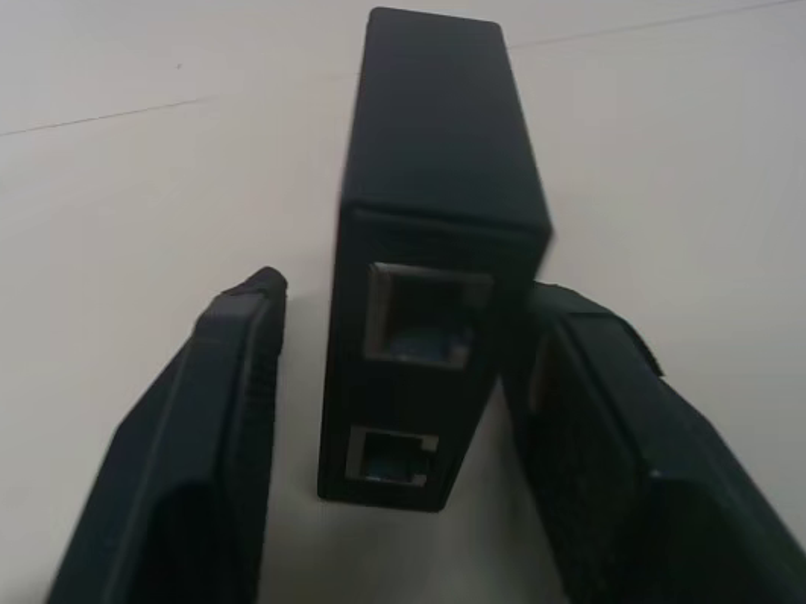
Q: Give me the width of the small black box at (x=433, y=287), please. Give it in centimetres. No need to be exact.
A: About 2cm.
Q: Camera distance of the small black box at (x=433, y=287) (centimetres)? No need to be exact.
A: About 7cm.
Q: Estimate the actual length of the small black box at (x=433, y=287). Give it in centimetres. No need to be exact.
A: About 8cm.
